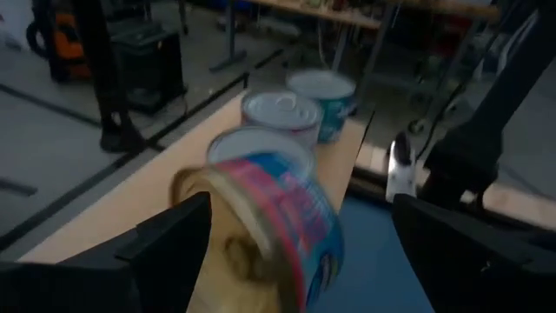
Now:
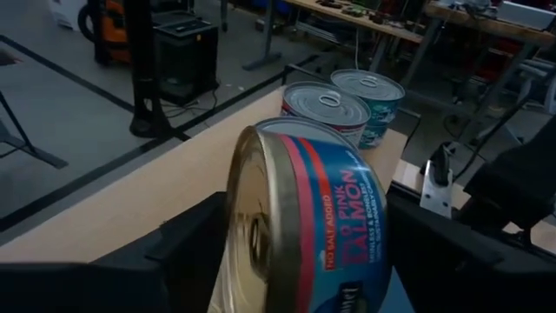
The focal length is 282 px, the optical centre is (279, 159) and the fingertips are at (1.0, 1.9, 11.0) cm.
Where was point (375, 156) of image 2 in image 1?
[336, 149]
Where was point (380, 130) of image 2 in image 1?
[338, 124]
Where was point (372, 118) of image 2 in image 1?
[327, 116]
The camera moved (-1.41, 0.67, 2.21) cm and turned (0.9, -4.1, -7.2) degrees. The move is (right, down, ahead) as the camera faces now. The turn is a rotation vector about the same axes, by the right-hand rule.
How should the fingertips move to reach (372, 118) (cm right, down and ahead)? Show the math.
Match in image 1: (327, 116)
Lens distortion: small
Without the rotation = (327, 116) rotated by (-0.9, 4.1, 7.2) degrees = (353, 128)
Disparity in x = 353 - 372 = -19 px
Pixels from centre = 353 - 279 = 74 px
Depth = (focal length * move right - pixels from centre * move ahead) / disparity = (282 * (-1.41) - 74 * 2.21) / (-19) = (-397.62 - 163.54) / (-19) = -561.16 / (-19) = 29.5 cm
Right of the camera = (x - centre x) * depth / focal length = (372 - 279) * 29.5 / 282 = 9.7 cm
Down from the camera = (y - centre y) * depth / focal length = (118 - 159) * 29.5 / 282 = -4.3 cm
From the fingertips = (right, down, depth) - fingertips = (9.7, -4.3, 29.5) - (1.0, 1.9, 11.0) = (8.7, -6.2, 18.5) cm
Between the fingers? no
